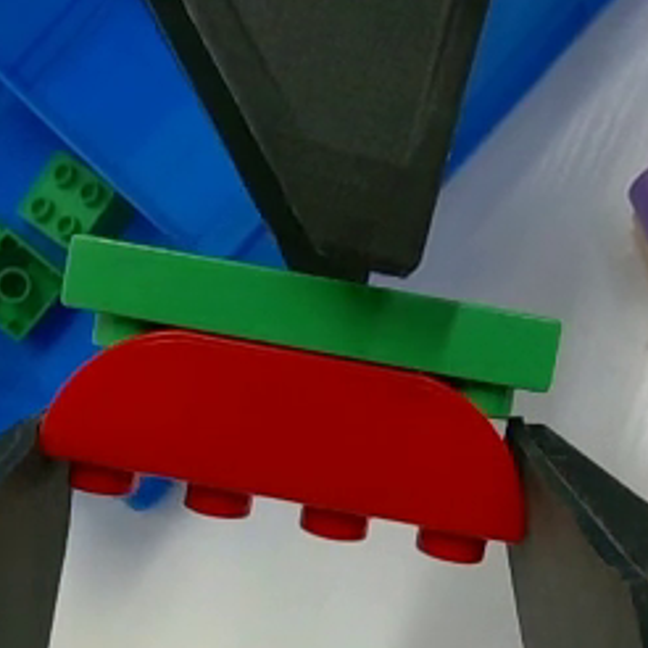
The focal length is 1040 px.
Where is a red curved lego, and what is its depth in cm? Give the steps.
Location: (343, 438)
Edges: (59, 394), (516, 483)
Apparent size = √((516 − 59)² + (483 − 394)²) = 466 px
Physical size ≈ 5.9 cm
Depth = focal length × physical size / apparent size = 1040 × 5.9 / 466 = 13.2 cm
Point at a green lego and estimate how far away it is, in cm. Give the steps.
Location: (478, 346)
Edges: (66, 282), (551, 371)
Apparent size = √((551 − 66)² + (371 − 282)²) = 493 px
Physical size ≈ 6.2 cm
Depth = focal length × physical size / apparent size = 1040 × 6.2 / 493 = 13.1 cm
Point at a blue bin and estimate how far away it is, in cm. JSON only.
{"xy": [11, 48], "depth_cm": 43.7}
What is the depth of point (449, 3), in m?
0.11
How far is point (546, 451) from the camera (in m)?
0.13
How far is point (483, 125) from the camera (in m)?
0.38
